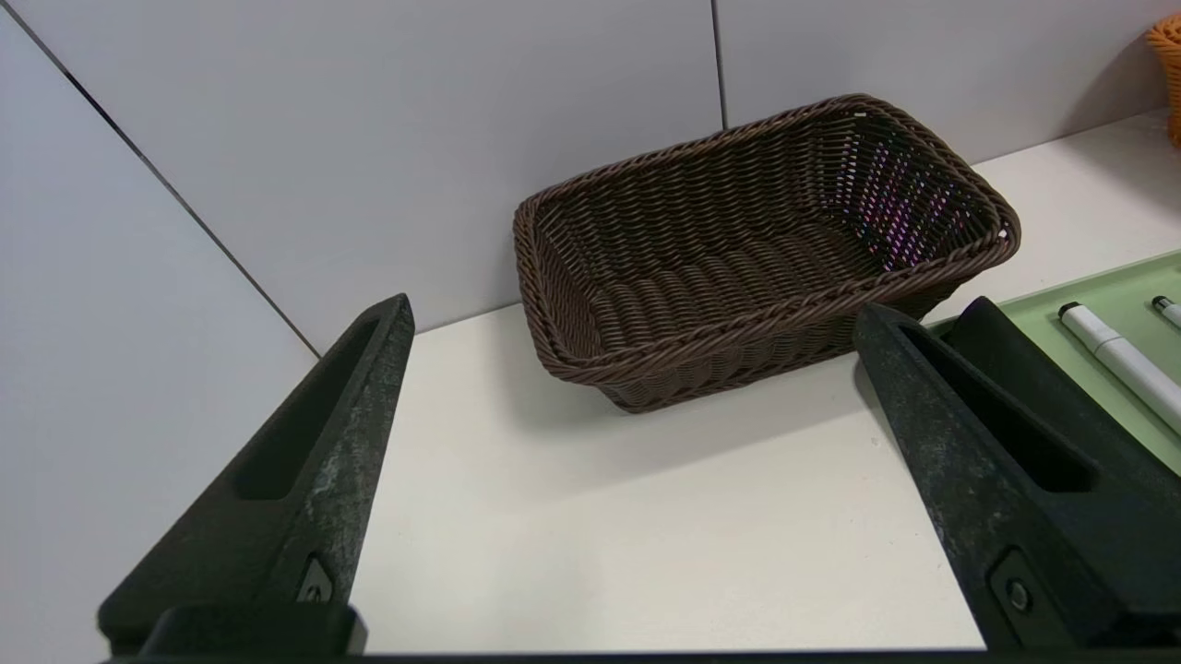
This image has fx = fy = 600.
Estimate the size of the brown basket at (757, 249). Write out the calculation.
Real span ~ 29.8 cm
Opposite edges: (527, 321), (983, 177)
Apparent span = sqrt((983 - 527)**2 + (321 - 177)**2) = 478 px
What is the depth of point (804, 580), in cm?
33.4
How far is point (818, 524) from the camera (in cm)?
35.3
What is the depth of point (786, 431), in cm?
39.7
